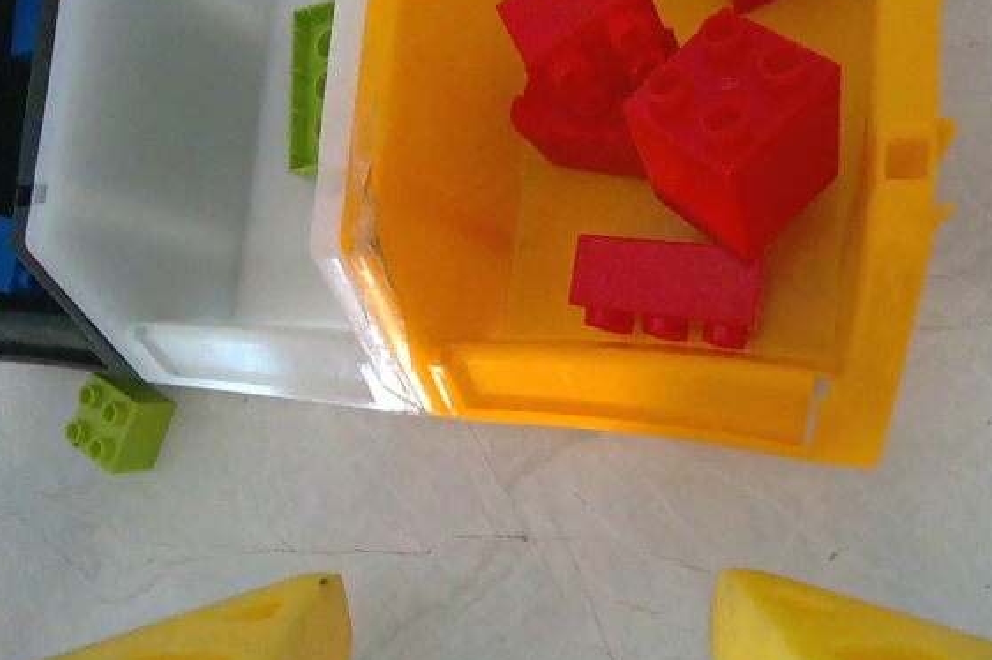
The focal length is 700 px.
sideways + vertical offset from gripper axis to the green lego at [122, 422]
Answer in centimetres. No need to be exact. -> Left: 16 cm, down: 8 cm.
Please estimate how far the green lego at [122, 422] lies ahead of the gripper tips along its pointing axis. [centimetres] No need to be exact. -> 17 cm.
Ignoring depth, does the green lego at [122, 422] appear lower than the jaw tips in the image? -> No.
